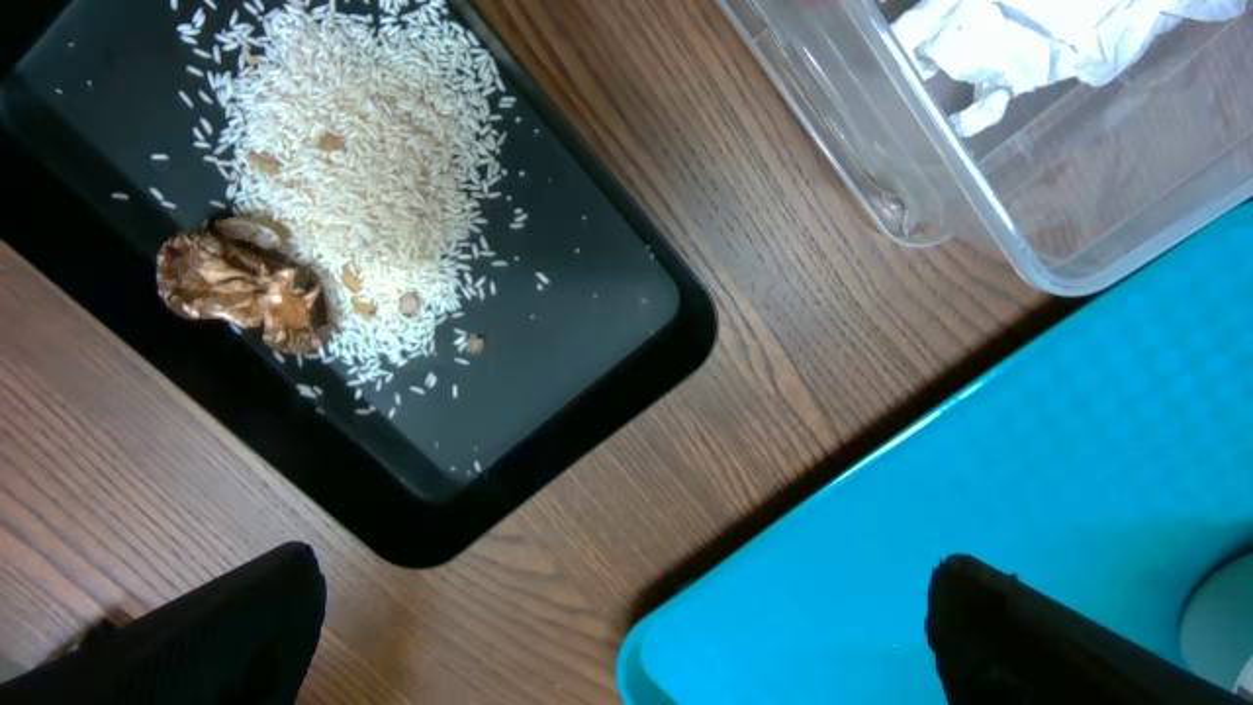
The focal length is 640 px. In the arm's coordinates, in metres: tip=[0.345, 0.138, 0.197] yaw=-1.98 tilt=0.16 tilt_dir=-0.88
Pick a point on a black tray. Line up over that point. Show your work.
Black tray: at (568, 335)
Where the gripper would land: (596, 291)
Gap right in the picture ≈ -0.013 m
Gap up in the picture ≈ -0.021 m
Picture right, in the arm's axes = (cos(yaw), sin(yaw)) = (cos(-1.98), sin(-1.98)) = (-0.398, -0.917)
Picture up, in the arm's axes = (-sin(yaw), cos(yaw)) = (0.917, -0.398)
Move = gap right * picture right + gap up * picture up = -0.013 * (-0.398, -0.917) + (-0.021) * (0.917, -0.398) = (-0.014, 0.020) m
Target = tip + move = (0.345, 0.138) + (-0.014, 0.020) = (0.331, 0.158) m
Length of the move = sqrt((-0.014)^2 + 0.020^2) = 0.024 m
Already lined up (within 0.02 m)? 0.024 >= 0.02, so no
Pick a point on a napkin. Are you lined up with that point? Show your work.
Napkin: at (1036, 40)
Where the gripper would land: (596, 291)
Gap right in the picture ≈ 0.161 m
Gap up in the picture ≈ 0.101 m
Picture right, in the arm's axes = (cos(yaw), sin(yaw)) = (cos(-1.98), sin(-1.98)) = (-0.398, -0.917)
Picture up, in the arm's axes = (-sin(yaw), cos(yaw)) = (0.917, -0.398)
Move = gap right * picture right + gap up * picture up = 0.161 * (-0.398, -0.917) + 0.101 * (0.917, -0.398) = (0.029, -0.188) m
Target = tip + move = (0.345, 0.138) + (0.029, -0.188) = (0.374, -0.050) m
Length of the move = sqrt(0.029^2 + (-0.188)^2) = 0.190 m
Lined up (within 0.02 m)? 0.190 >= 0.02, so no
